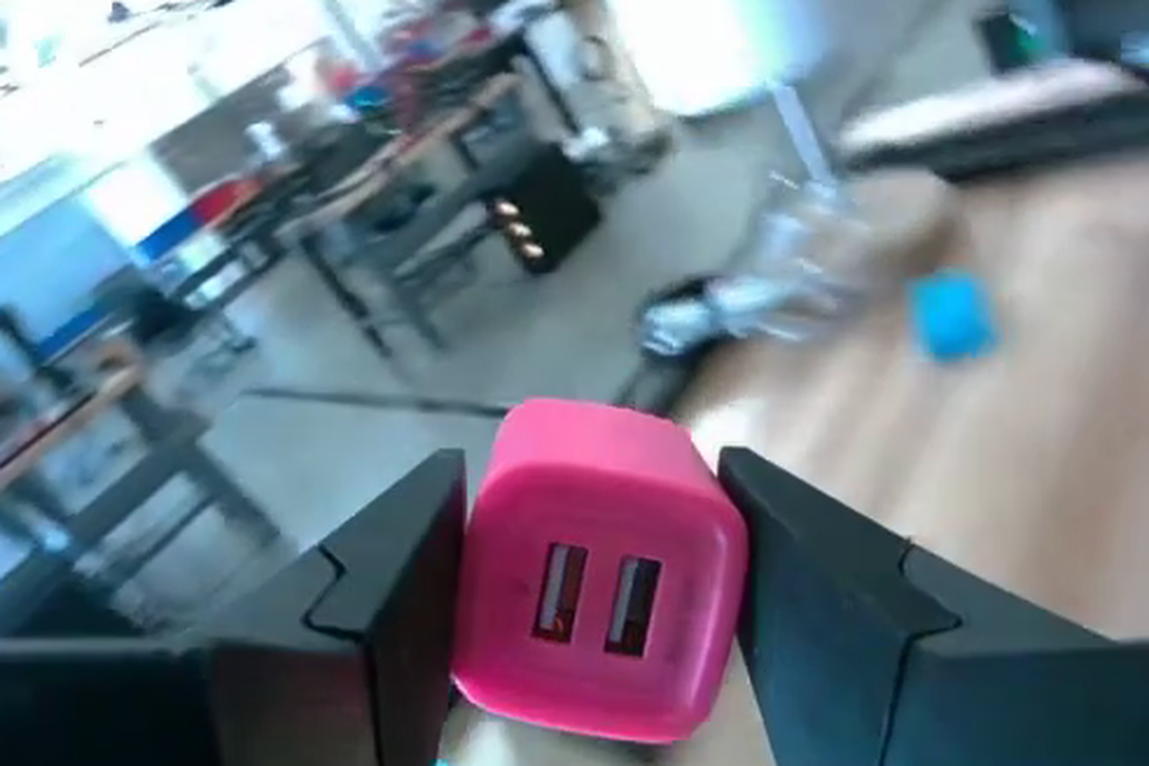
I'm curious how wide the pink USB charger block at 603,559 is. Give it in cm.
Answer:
3
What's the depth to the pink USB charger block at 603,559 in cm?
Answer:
9
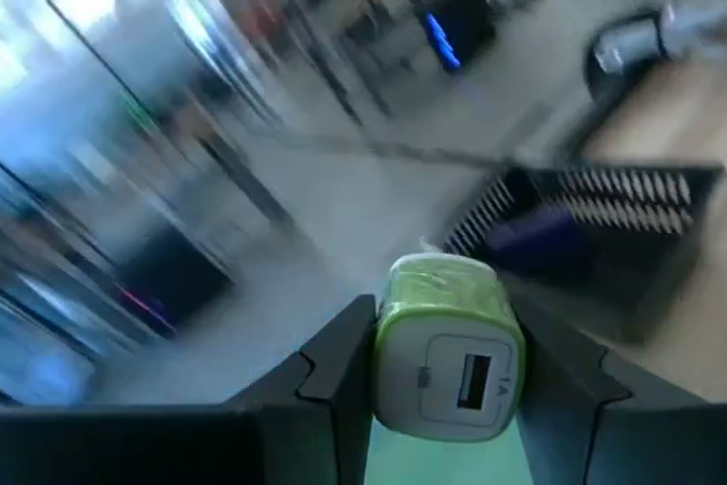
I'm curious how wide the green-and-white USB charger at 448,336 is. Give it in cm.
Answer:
3
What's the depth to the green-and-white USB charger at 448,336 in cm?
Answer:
8
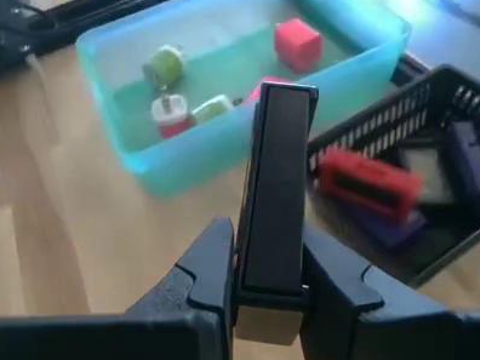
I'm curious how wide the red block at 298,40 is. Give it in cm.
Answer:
5
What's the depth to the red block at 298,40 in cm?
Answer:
38
